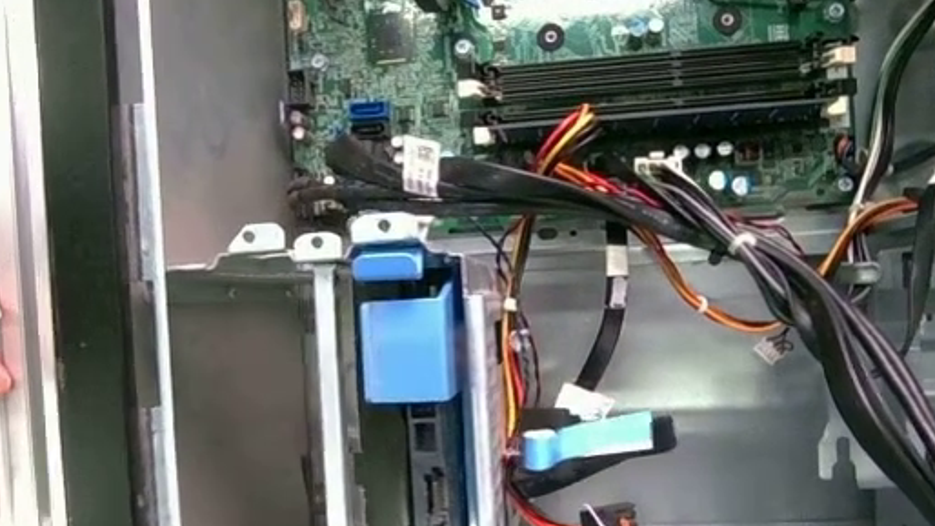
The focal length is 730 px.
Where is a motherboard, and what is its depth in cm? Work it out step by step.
Position in the image: (468, 4)
Endpoints: (290, 40), (850, 40)
Apparent span = 850 - 290 = 560 px
Real span ≈ 24.0 cm
Distance from the camera = focal length × real span / apparent span = 730 × 24.0 / 560 = 31.3 cm
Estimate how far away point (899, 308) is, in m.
0.26
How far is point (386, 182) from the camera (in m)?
0.26
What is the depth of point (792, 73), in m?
0.29
